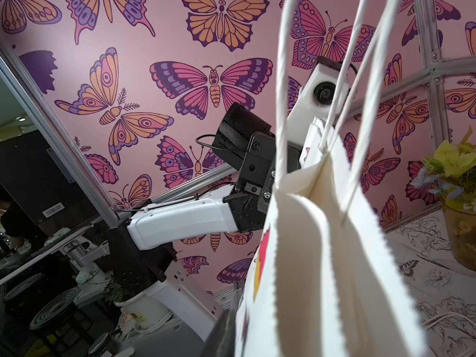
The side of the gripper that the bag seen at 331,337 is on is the right.
